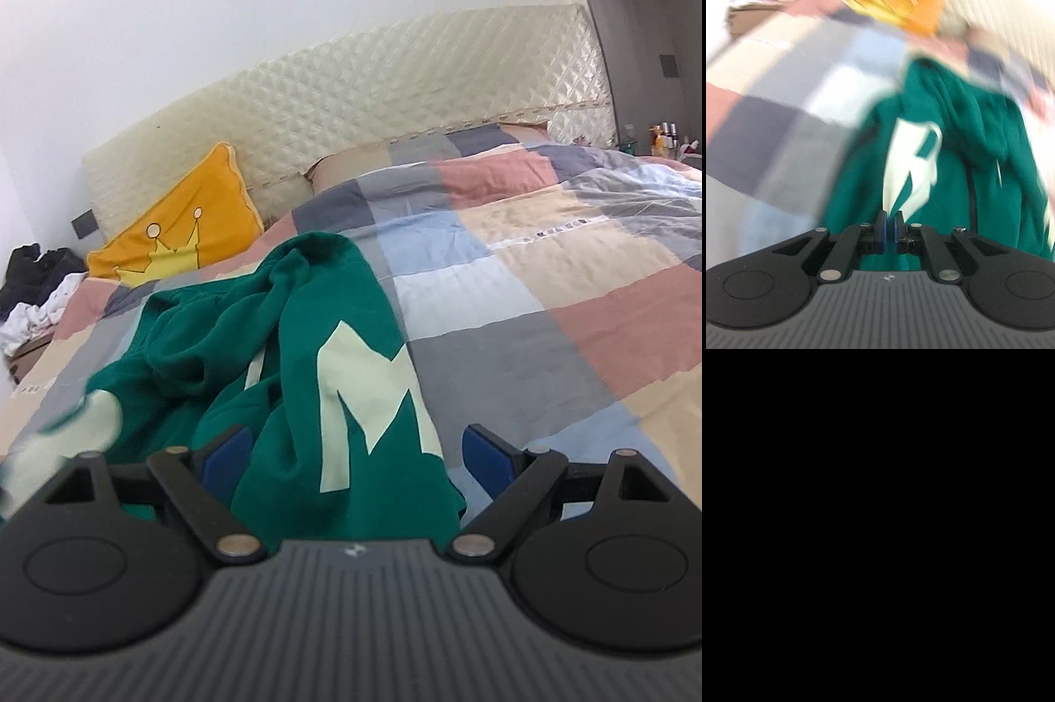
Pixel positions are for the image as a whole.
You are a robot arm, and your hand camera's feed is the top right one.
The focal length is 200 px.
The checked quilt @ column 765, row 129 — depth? 0.314 metres.
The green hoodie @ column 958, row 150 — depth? 0.383 metres.
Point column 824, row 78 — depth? 0.425 metres.
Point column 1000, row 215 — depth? 0.319 metres.
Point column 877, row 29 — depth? 0.617 metres.
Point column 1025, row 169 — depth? 0.352 metres.
